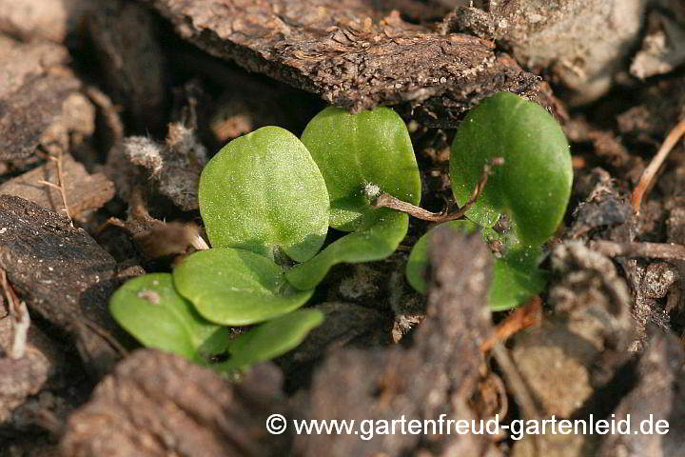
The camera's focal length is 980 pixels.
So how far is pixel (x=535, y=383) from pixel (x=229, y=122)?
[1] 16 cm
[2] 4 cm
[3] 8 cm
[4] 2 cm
[2] 4 cm
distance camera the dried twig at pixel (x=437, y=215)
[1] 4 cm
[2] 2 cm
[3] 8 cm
[3] 8 cm
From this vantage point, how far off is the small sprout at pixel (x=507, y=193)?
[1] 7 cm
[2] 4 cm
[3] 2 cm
[1] 7 cm
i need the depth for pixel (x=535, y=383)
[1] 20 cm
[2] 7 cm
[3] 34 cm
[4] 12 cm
[2] 7 cm
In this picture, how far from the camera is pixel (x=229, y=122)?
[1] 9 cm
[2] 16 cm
[1] 9 cm
